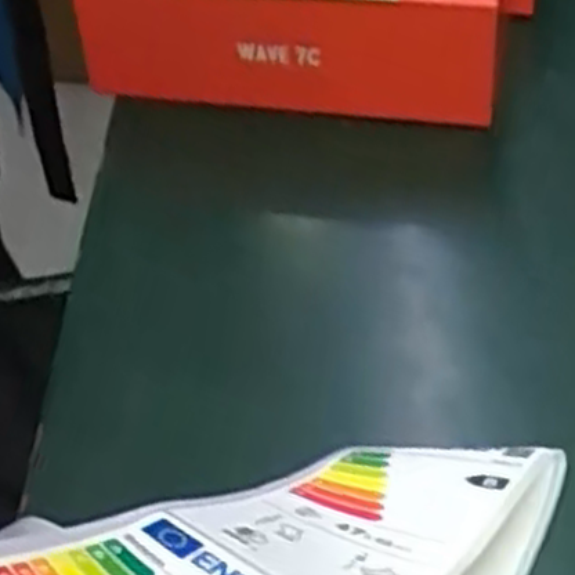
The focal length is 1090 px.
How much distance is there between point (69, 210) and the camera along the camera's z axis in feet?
3.617

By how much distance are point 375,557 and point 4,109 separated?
95.8cm

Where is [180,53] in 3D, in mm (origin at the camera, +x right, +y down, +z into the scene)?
(-46, -101, 479)

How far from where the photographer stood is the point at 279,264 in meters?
0.437

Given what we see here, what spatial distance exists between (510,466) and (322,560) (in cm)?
6.3

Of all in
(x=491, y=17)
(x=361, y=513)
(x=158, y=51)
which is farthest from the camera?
(x=158, y=51)

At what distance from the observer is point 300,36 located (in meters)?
0.459

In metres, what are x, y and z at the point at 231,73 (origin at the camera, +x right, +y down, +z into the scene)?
(-0.024, -0.092, 0.479)

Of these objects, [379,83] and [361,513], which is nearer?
[361,513]

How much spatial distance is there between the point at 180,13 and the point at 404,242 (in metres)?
0.136

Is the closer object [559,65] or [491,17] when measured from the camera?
[491,17]

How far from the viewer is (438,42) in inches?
17.58

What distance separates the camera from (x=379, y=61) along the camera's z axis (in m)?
0.457

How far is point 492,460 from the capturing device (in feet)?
0.854

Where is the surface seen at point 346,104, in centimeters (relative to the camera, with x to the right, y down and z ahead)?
(2.6, -7.9, 47.4)

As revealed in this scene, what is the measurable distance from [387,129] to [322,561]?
0.287m

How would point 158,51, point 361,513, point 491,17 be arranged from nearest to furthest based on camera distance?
point 361,513 → point 491,17 → point 158,51

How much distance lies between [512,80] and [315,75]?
3.63 inches

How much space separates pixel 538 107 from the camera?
0.490m

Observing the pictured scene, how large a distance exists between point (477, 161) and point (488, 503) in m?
0.254

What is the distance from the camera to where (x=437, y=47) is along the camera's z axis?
1.469 feet

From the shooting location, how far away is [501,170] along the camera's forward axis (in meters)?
0.469

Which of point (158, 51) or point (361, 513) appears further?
point (158, 51)
